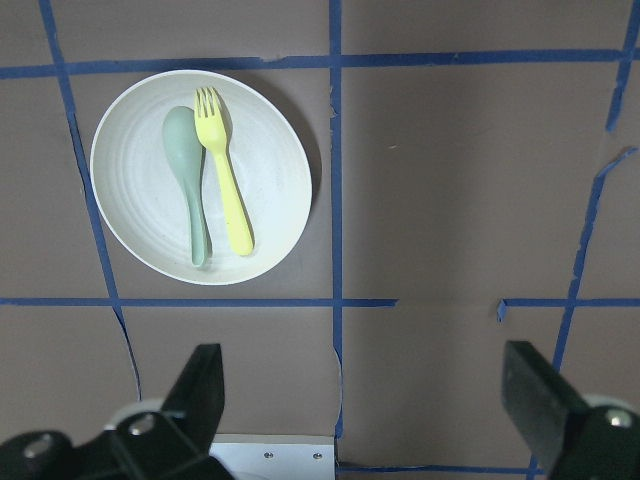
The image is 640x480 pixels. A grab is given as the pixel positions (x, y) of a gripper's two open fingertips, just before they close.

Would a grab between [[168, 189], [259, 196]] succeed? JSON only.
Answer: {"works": true}

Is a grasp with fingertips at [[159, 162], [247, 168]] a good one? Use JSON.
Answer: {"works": true}

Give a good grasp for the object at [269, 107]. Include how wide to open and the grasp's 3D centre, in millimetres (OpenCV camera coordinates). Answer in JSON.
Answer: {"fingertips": [[168, 186], [247, 169]], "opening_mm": 79, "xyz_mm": [-113, -57, 439]}

